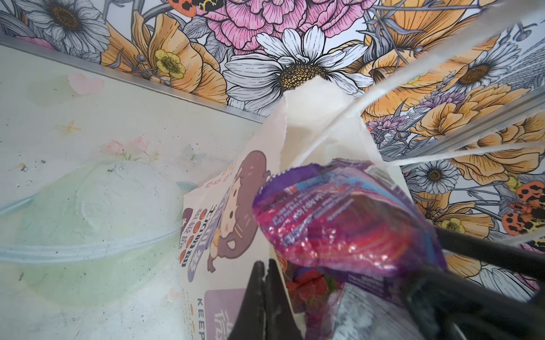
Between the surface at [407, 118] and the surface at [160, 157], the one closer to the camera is the surface at [160, 157].
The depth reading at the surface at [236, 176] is 159 mm.
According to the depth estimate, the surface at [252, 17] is 335 mm from the camera.
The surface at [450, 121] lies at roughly 569 mm from the camera.
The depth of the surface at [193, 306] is 150 mm.
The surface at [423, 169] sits 698 mm from the camera.
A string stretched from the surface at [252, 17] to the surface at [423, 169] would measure 749 mm.
